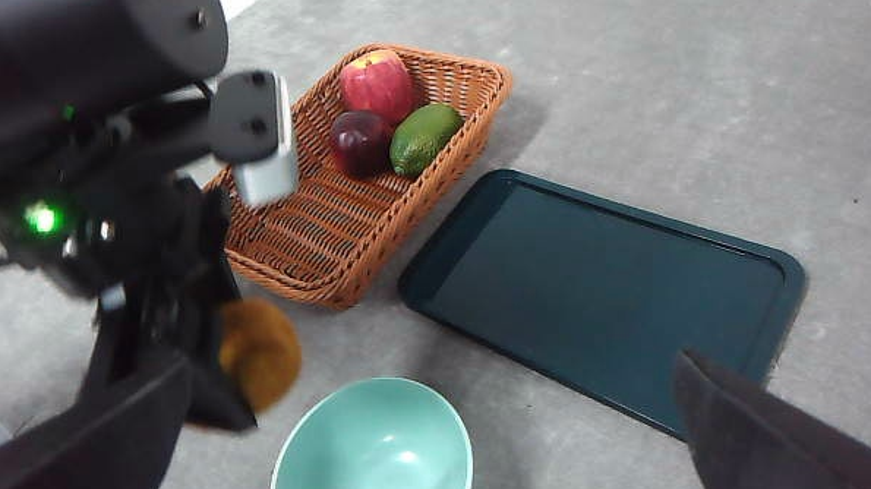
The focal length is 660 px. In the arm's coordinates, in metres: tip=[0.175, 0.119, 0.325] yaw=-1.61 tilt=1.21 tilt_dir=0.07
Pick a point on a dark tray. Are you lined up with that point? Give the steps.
Dark tray: at (603, 293)
Where the gripper would land if lowered vertically: below the picture
Offset right in the picture ≈ 0.054 m
Offset up in the picture ≈ 0.248 m
Picture right, in the arm's axes = (cos(yaw), sin(yaw)) = (cos(-1.61), sin(-1.61)) = (-0.039, -0.999)
Picture up, in the arm's axes = (-sin(yaw), cos(yaw)) = (0.999, -0.039)
Move = offset right · picture right + offset up · picture up = 0.054 · (-0.039, -0.999) + 0.248 · (0.999, -0.039) = (0.246, -0.064) m
Goal = tip + move = (0.175, 0.119) + (0.246, -0.064) = (0.421, 0.055) m
Distance to move = √(0.246² + (-0.064)²) = 0.254 m
Lined up (within 0.02 m)? 0.254 ≥ 0.02, so no
